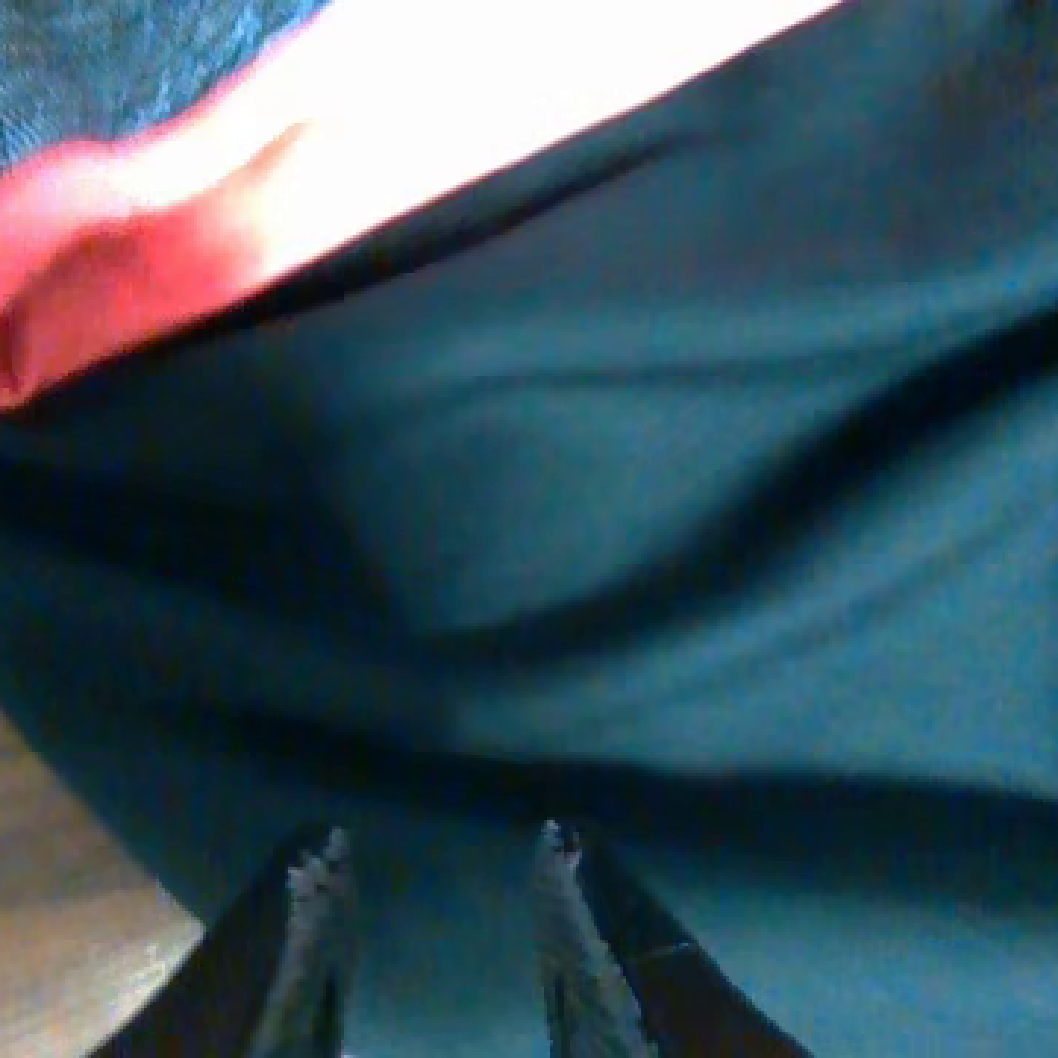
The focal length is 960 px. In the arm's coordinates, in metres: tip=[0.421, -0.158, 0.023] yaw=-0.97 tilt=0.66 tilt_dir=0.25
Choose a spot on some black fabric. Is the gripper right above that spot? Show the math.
Black fabric: at (753, 509)
Spot straight below the gripper: (375, 823)
Error right in the image ≈ 0.057 m
Error up in the image ≈ 0.044 m
Image right, in the arm's axes = (cos(yaw), sin(yaw)) = (cos(-0.97), sin(-0.97)) = (0.565, -0.825)
Image up, in the arm's axes = (-sin(yaw), cos(yaw)) = (0.825, 0.565)
Move = error right · image right + error up · image up = 0.057 · (0.565, -0.825) + 0.044 · (0.825, 0.565) = (0.069, -0.022) m
Target = tip + move = (0.421, -0.158) + (0.069, -0.022) = (0.490, -0.180) m
Length of the move = √(0.069² + (-0.022)²) = 0.072 m
Lined up (within 0.02 m)? 0.072 ≥ 0.02, so no
